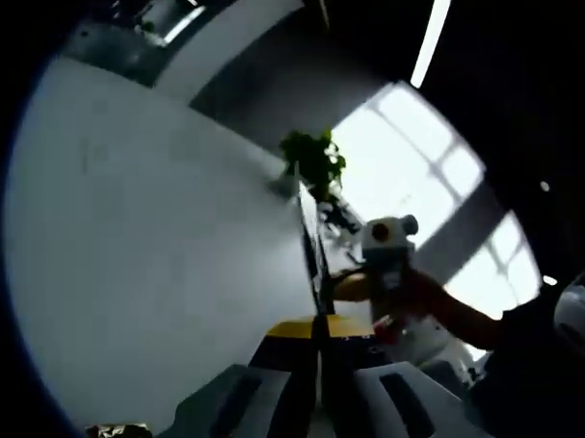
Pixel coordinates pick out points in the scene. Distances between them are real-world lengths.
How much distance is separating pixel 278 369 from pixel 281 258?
40.3cm

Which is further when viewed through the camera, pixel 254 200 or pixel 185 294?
pixel 254 200

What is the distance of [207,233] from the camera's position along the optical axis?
0.324 m

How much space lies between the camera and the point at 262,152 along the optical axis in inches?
57.45

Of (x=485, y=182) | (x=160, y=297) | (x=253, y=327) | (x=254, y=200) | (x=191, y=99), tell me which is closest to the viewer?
(x=160, y=297)

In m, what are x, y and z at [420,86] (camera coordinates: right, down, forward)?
(1.567, -1.737, 1.816)

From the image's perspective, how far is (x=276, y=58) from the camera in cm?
213.6

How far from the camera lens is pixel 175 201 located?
0.312 meters

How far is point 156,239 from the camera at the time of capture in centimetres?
22.6

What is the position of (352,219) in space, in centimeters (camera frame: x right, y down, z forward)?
(46.5, 0.6, 155.3)

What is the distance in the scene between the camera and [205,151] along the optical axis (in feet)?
1.943

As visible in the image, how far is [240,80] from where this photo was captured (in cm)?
226.7

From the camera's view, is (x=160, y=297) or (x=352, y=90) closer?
(x=160, y=297)

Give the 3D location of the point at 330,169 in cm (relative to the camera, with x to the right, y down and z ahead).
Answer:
(17.3, -23.1, 92.9)

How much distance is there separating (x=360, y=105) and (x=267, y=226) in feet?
7.347

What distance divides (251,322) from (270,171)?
0.964 metres

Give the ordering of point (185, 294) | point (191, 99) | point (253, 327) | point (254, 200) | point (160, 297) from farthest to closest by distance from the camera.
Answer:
1. point (191, 99)
2. point (254, 200)
3. point (253, 327)
4. point (185, 294)
5. point (160, 297)

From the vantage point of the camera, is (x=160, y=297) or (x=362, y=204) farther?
(x=362, y=204)

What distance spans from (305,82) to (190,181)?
8.031 feet

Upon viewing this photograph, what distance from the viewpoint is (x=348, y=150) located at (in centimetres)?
217.3

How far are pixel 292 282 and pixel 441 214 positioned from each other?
2.269 metres

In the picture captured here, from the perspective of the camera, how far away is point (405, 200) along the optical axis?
2033mm

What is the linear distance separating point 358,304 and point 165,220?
58.2 cm
